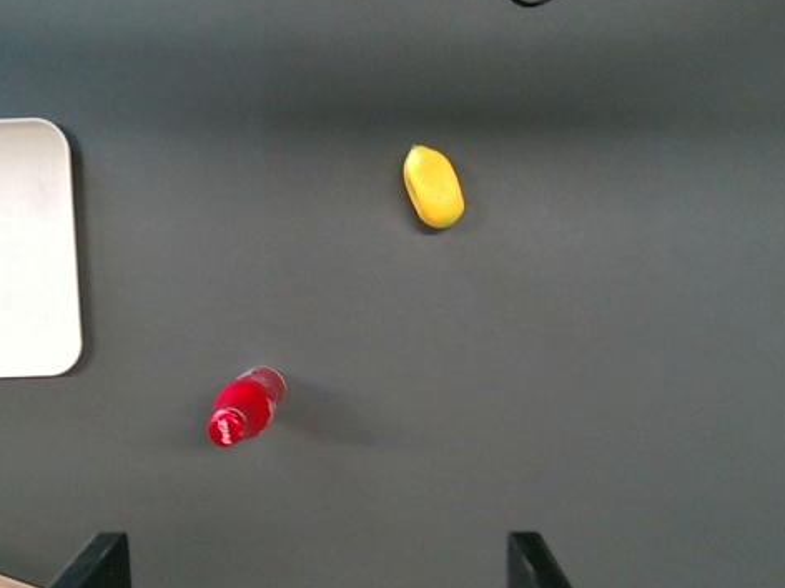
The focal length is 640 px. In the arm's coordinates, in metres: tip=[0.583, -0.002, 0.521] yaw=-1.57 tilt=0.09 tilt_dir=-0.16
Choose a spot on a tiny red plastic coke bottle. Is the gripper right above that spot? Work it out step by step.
Tiny red plastic coke bottle: at (246, 407)
Where the gripper would land: (339, 355)
Gap right in the picture ≈ -0.077 m
Gap up in the picture ≈ -0.030 m
Picture right, in the arm's axes = (cos(yaw), sin(yaw)) = (cos(-1.57), sin(-1.57)) = (0.001, -1.000)
Picture up, in the arm's axes = (-sin(yaw), cos(yaw)) = (1.000, 0.001)
Move = gap right × picture right + gap up × picture up = -0.077 × (0.001, -1.000) + (-0.030) × (1.000, 0.001) = (-0.030, 0.077) m
Target = tip + move = (0.583, -0.002) + (-0.030, 0.077) = (0.553, 0.075) m
Length of the move = √((-0.030)² + 0.077²) = 0.083 m
Lined up (within 0.02 m)? 0.083 ≥ 0.02, so no
